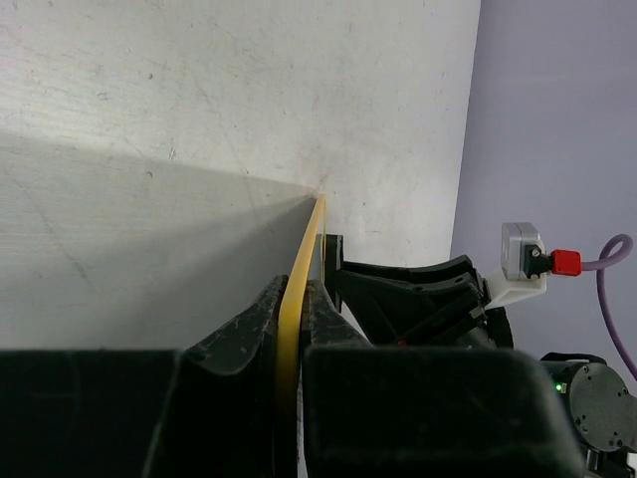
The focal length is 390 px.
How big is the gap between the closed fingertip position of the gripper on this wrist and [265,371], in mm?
72

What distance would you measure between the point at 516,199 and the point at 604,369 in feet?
1.789

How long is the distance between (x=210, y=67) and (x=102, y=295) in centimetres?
15.8

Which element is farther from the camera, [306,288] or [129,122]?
[129,122]

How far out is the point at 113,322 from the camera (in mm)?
226

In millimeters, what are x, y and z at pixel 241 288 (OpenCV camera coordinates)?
(-55, 36, 309)

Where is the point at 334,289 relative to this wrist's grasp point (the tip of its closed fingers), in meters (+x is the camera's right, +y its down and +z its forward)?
(0.027, 0.026, 0.207)

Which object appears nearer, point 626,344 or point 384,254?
point 384,254

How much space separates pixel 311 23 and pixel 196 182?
0.183 metres

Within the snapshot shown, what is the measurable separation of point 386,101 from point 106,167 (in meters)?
0.351

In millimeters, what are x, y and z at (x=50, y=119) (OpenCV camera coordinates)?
(-125, -59, 185)

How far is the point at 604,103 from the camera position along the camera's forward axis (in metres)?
0.670

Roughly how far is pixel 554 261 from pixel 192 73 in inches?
11.19

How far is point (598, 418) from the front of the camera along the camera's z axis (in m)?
0.256

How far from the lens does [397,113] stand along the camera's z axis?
0.496m

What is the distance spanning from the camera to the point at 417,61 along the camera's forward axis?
527mm

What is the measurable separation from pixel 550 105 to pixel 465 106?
15.1cm

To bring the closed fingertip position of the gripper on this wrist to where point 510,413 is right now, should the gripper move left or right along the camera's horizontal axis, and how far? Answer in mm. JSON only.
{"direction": "right", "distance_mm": 21}

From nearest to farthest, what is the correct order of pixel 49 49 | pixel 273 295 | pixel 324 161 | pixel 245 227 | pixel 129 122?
1. pixel 273 295
2. pixel 49 49
3. pixel 129 122
4. pixel 245 227
5. pixel 324 161

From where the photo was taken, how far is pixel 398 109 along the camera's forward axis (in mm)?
497

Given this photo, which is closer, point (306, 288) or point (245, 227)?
point (306, 288)

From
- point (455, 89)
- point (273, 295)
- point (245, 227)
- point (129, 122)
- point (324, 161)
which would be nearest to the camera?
point (273, 295)

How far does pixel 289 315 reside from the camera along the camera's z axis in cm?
10.5

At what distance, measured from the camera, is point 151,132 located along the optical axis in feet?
0.750

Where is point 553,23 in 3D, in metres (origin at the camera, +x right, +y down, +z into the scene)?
(0.445, -0.402, 0.708)

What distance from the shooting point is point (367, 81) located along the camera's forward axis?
425 mm

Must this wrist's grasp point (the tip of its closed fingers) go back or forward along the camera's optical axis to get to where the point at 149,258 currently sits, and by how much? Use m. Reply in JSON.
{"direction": "forward", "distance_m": 0.090}
